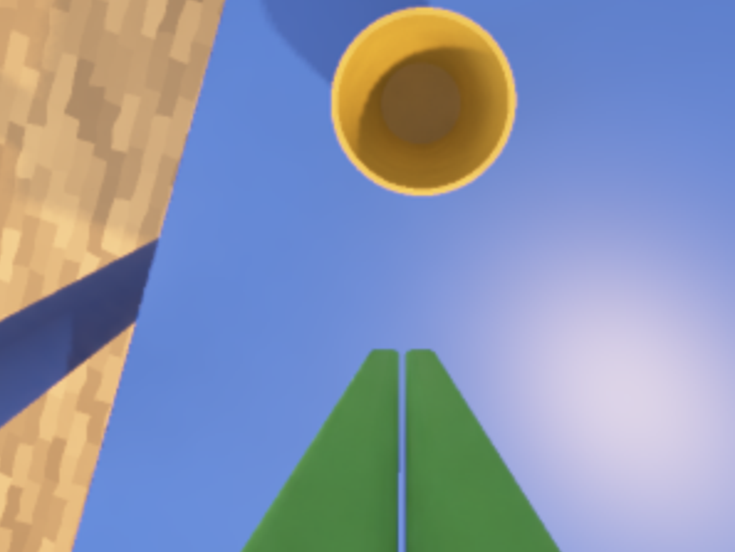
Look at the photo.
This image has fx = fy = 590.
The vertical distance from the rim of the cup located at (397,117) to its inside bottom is 11.3 cm.
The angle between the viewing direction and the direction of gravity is 17°.
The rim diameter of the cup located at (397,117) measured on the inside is 9.1 cm.
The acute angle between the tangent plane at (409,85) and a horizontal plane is 1°.
